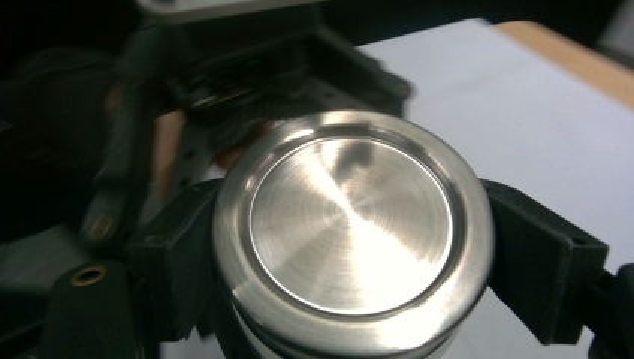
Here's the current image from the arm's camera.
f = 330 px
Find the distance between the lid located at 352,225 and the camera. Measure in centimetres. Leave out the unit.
7.7
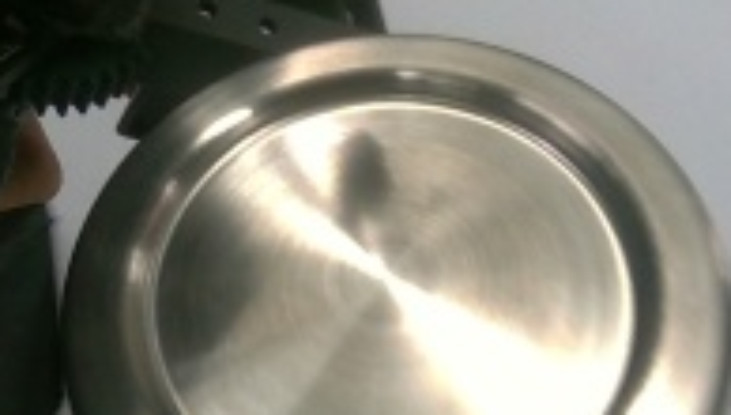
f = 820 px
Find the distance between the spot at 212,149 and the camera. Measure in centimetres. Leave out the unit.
8.8
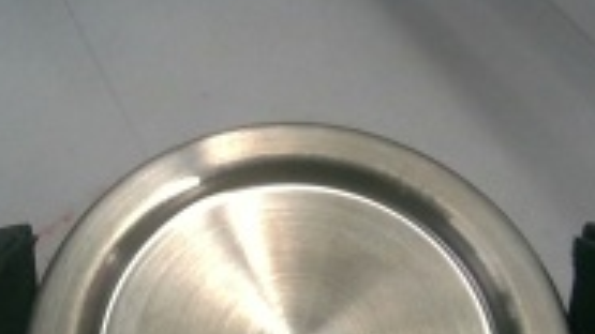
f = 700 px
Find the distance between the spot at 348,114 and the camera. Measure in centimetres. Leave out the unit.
13.6
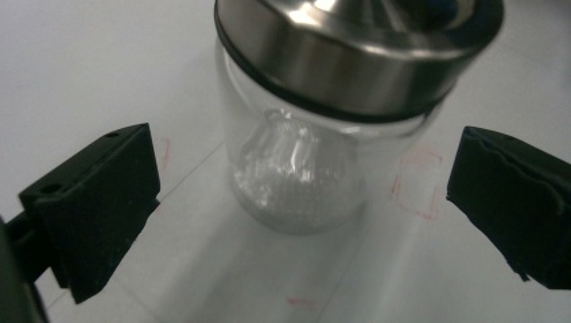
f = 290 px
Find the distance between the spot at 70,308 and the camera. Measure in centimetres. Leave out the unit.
11.8
